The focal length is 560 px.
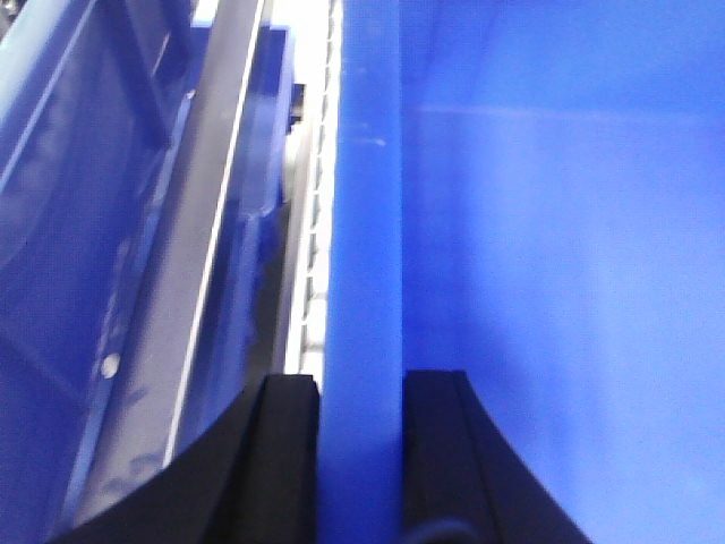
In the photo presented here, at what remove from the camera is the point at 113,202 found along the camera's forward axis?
1.119 ft

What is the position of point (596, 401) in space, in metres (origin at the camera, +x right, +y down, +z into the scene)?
(0.116, 0.072, 0.267)

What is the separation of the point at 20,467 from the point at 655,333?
0.975 ft

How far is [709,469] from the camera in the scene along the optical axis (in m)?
0.255

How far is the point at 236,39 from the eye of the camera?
1.390 feet

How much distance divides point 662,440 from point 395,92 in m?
0.214

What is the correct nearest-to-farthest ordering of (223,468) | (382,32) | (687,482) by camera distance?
1. (223,468)
2. (382,32)
3. (687,482)

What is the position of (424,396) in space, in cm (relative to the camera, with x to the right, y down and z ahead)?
(1.3, 2.5, 9.7)

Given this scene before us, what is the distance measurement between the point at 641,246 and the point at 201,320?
23.8 cm

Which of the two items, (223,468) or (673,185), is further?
(673,185)

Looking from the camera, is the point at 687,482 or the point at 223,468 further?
the point at 687,482

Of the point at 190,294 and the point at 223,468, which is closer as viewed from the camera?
the point at 223,468

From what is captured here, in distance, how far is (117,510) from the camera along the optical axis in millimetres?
69

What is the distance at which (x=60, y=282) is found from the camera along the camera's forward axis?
26.6 centimetres

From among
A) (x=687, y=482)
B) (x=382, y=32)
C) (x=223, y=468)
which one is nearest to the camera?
(x=223, y=468)

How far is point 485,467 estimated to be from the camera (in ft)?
0.263

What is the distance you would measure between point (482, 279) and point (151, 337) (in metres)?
0.175

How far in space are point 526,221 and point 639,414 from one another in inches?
4.18

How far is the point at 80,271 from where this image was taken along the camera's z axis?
0.292 meters

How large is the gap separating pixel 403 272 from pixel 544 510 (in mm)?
222

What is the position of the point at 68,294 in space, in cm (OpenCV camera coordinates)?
(-13.8, 2.2, 27.7)

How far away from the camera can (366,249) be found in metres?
0.121

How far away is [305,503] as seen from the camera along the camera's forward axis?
78 mm
